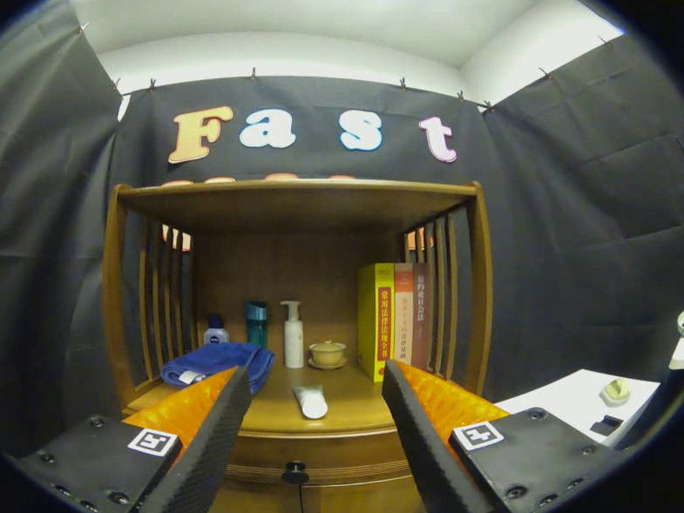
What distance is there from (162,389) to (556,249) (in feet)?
5.948

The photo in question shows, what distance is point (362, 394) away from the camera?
0.528 m

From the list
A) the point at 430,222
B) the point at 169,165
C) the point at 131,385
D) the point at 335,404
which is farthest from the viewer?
the point at 169,165

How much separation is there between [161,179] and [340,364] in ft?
3.869

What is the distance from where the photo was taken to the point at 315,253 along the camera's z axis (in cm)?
81.1

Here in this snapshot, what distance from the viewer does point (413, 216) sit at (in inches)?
24.60

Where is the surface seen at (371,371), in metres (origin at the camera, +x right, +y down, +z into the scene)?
(0.074, 0.307, 0.618)

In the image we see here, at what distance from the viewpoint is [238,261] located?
0.772m

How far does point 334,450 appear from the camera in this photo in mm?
359

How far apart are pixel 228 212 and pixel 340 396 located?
19.14 inches

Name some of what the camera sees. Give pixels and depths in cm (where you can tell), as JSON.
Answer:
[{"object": "white pump bottle", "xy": [294, 334], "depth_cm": 71.6}, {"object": "drawer", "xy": [316, 454], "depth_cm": 35.5}, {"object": "white table", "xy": [569, 403]}, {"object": "teal tumbler", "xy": [256, 322], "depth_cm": 70.2}, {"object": "folded blue towel", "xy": [216, 362], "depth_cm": 51.5}, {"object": "small lidded ceramic cup", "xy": [328, 354], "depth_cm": 70.0}]

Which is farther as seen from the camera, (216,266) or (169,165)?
(169,165)

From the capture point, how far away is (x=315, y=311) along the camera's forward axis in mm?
789

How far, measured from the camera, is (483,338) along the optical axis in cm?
39.1

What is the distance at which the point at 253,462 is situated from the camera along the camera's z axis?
343 millimetres

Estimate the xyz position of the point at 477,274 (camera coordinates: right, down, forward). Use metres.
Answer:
(0.225, 0.034, 0.435)

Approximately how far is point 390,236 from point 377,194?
0.400 metres

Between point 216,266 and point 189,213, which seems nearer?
point 189,213
